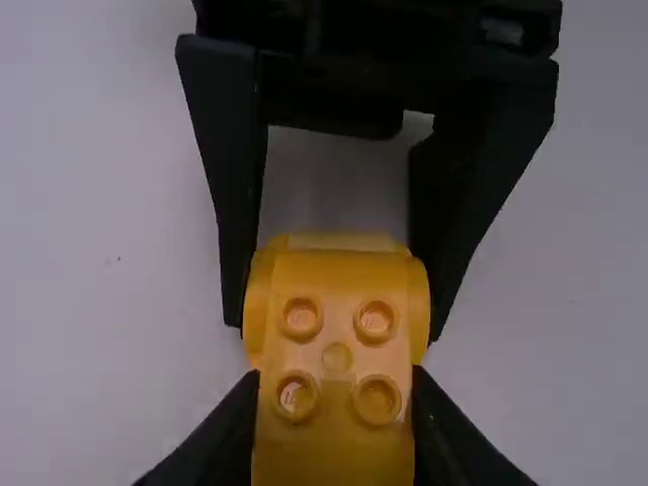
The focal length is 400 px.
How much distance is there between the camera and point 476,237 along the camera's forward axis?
0.116 metres

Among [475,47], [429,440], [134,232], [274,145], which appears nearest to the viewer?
[429,440]

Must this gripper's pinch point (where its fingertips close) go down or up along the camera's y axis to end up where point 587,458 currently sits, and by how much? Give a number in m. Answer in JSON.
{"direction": "down", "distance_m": 0.036}

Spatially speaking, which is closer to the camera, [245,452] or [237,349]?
[245,452]

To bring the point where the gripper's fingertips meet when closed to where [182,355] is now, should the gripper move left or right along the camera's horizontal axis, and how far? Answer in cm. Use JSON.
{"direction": "left", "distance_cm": 5.2}

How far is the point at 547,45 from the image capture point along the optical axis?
107 millimetres

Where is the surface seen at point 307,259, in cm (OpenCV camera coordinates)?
(-0.6, 0.3, 9.8)

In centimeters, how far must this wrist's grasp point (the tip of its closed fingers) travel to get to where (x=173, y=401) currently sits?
6.6

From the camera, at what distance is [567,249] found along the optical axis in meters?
0.162

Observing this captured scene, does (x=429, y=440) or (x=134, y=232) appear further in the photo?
(x=134, y=232)

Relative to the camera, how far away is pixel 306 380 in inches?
3.19

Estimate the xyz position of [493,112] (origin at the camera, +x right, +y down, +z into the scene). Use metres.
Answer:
(0.042, -0.035, 0.104)

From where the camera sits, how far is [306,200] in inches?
6.46

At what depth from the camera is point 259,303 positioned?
99mm

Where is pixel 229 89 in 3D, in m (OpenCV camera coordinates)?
(-0.025, -0.038, 0.095)

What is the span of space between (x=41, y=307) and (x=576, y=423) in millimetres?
192

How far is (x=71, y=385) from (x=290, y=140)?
0.124 metres

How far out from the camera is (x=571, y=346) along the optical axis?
14.5cm

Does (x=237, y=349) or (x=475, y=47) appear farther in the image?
(x=237, y=349)

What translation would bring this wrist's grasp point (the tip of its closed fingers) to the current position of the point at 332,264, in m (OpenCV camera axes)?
(-0.001, -0.030, 0.002)

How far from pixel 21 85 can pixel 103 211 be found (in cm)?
8.3

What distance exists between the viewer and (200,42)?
0.091m

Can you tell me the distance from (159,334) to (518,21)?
14.8 centimetres

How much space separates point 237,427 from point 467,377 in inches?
3.77

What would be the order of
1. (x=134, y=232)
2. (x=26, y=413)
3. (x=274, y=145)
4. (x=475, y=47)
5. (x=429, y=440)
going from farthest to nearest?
(x=274, y=145) → (x=134, y=232) → (x=26, y=413) → (x=475, y=47) → (x=429, y=440)

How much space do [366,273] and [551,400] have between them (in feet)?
0.306

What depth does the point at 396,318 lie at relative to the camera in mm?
88
